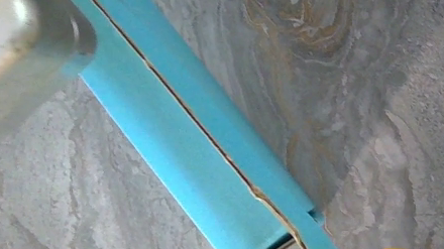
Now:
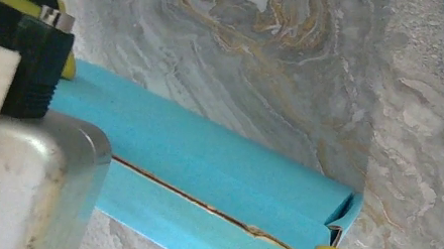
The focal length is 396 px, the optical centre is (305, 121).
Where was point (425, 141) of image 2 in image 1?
[384, 171]
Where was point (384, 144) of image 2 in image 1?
[349, 160]
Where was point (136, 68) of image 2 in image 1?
[160, 2]
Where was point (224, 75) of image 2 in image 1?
[236, 42]
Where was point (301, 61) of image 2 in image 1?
[307, 60]
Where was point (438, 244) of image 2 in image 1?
out of view
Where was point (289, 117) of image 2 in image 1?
[277, 102]
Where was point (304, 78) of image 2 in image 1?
[304, 74]
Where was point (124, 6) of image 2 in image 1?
out of view
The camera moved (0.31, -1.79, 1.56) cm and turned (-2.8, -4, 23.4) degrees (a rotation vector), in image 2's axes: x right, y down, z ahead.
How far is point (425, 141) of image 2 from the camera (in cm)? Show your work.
Same point in image 1: (384, 171)
Lens distortion: small
With the camera's turn undone = (384, 171) rotated by (2.8, 4, -23.4) degrees = (422, 111)
Disparity in y = 111 − 141 = -30 px
Pixels from centre = 111 − 121 = -10 px
Depth = (focal length × move down − pixels from centre × move ahead) / disparity = (396 × (-1.79) − (-10) × 1.56) / (-30) = (-708.84 − (-15.6)) / (-30) = -693.24 / (-30) = 23.1 cm
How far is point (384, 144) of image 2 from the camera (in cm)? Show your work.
Same point in image 1: (349, 160)
Lens distortion: small
With the camera's turn undone = (349, 160) rotated by (2.8, 4, -23.4) degrees = (384, 115)
Disparity in y = 115 − 144 = -29 px
Pixels from centre = 115 − 121 = -6 px
Depth = (focal length × move down − pixels from centre × move ahead) / disparity = (396 × (-1.79) − (-6) × 1.56) / (-29) = (-708.84 − (-9.36)) / (-29) = -699.48 / (-29) = 24.1 cm
